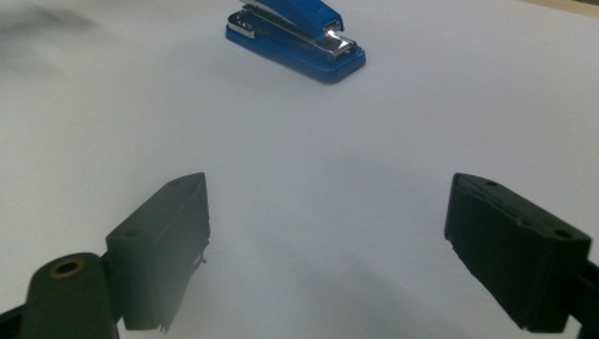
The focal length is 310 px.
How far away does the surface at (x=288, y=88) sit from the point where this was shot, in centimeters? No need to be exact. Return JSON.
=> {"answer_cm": 23}
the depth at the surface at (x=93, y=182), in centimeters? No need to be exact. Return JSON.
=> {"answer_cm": 18}
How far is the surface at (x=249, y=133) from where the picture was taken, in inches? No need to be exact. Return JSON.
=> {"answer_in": 8}
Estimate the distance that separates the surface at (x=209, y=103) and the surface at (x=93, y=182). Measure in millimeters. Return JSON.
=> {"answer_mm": 89}
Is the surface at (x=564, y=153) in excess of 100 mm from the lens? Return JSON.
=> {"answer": true}
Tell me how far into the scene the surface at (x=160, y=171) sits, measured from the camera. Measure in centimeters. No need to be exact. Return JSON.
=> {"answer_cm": 18}
